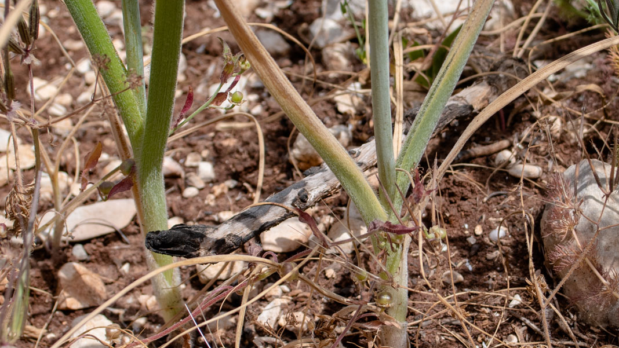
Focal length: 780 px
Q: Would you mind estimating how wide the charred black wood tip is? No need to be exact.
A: roughly 1 cm
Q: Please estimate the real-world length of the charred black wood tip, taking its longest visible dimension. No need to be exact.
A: roughly 2 cm
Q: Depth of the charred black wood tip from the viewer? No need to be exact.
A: roughly 26 cm
